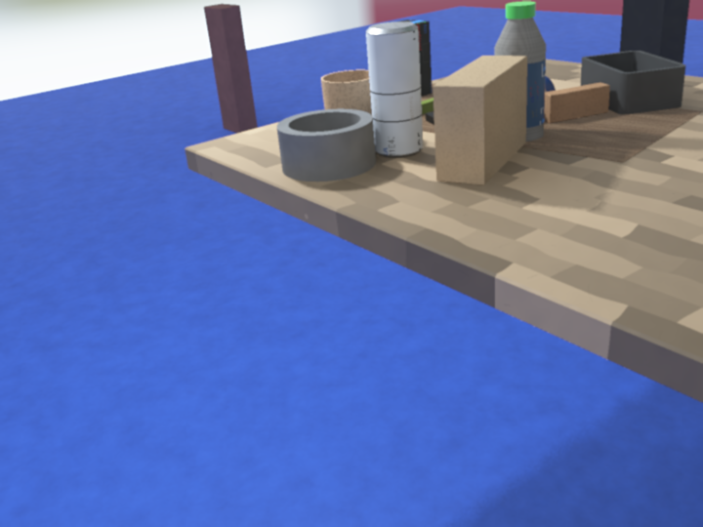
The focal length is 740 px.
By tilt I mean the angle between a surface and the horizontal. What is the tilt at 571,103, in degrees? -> about 90 deg
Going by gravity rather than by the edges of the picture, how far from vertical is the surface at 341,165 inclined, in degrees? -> about 0 deg
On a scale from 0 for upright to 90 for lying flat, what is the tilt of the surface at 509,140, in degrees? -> about 0 deg
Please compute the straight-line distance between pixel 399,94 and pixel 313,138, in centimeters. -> about 10.5 centimetres
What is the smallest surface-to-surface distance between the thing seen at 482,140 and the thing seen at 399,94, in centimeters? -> about 5.0 centimetres
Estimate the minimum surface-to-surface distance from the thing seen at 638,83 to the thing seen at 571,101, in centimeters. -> about 0.7 centimetres
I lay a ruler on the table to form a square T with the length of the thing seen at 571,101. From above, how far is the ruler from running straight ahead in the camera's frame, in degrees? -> about 19 deg
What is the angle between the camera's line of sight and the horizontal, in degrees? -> about 26 deg
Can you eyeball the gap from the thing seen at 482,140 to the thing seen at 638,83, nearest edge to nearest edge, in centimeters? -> about 15.0 centimetres
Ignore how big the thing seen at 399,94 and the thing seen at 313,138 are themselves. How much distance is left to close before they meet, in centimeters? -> about 0.5 centimetres
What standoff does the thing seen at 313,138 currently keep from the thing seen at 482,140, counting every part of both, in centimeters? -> about 8.1 centimetres
